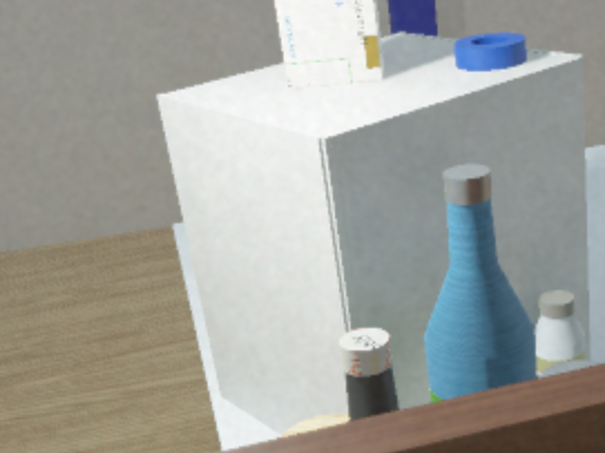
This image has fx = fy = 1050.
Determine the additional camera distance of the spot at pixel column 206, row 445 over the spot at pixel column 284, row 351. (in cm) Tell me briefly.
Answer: By about 156.8 centimetres.
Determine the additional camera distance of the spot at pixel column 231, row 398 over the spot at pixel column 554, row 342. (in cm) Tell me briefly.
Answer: By about 16.6 centimetres.
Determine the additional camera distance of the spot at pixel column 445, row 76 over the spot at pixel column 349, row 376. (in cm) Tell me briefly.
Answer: By about 27.1 centimetres.
